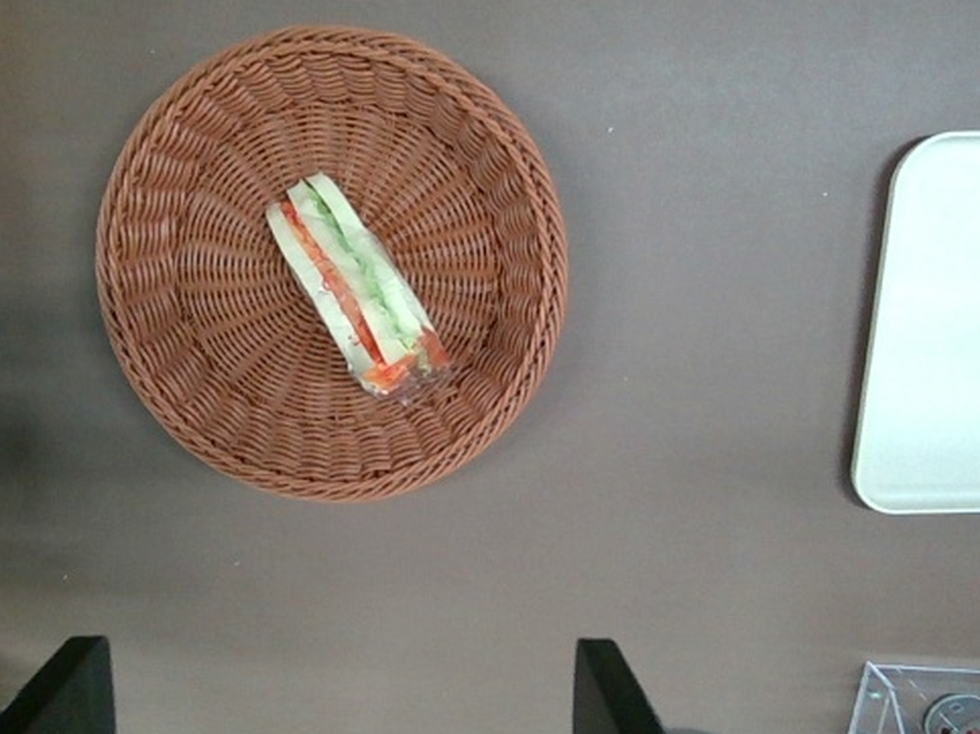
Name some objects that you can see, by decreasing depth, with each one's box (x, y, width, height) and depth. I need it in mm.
- brown wicker basket: [98, 26, 469, 474], 541 mm
- wrapped sandwich: [266, 173, 183, 226], 436 mm

